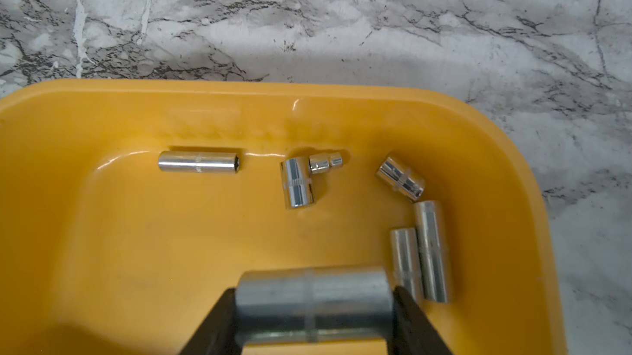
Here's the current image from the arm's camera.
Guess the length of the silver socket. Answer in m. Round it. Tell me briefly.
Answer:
The span of the silver socket along its longest direction is 0.04 metres.
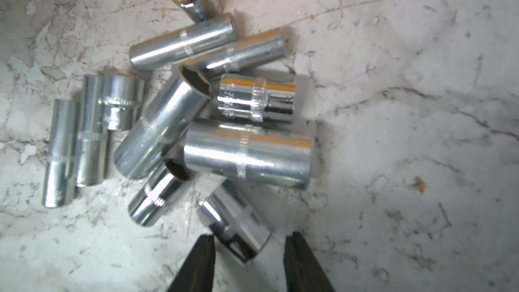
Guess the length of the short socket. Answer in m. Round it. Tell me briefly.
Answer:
The span of the short socket along its longest direction is 0.03 metres.
